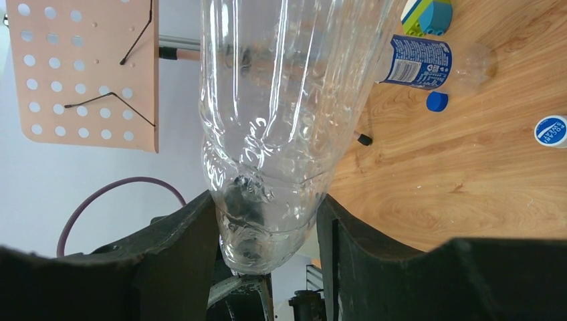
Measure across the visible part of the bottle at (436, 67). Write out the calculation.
Real size ≈ 5.4 cm
Opposite edges: (434, 90), (439, 41)
Size in pixels = √((439 - 434)² + (90 - 41)²) = 49 px
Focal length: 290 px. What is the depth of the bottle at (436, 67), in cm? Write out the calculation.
Distance from the camera = focal length × real size / size in pixels = 290 × 5.4 / 49 = 32.0 cm
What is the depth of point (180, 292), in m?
0.090
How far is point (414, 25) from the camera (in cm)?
43.6
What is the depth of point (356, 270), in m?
0.069
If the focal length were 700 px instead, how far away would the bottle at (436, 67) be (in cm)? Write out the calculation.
Distance from the camera = focal length × real size / size in pixels = 700 × 5.4 / 49 = 77.1 cm
